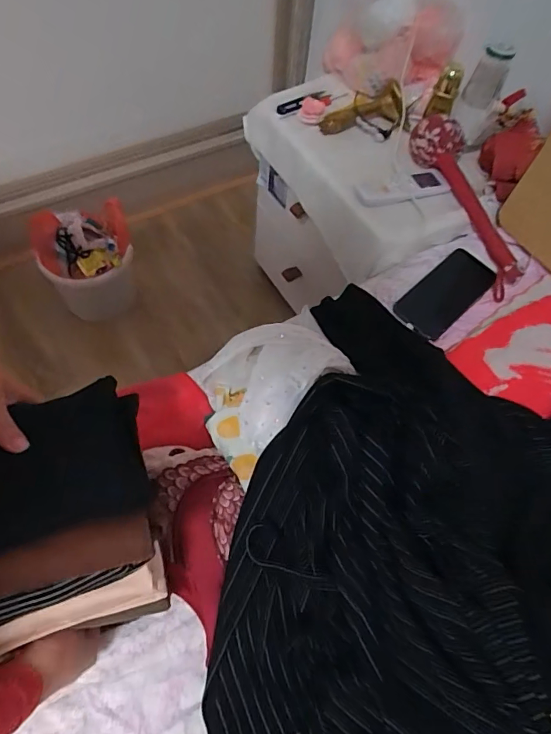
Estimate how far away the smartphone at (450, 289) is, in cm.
71.2
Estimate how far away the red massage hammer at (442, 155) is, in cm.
74.7
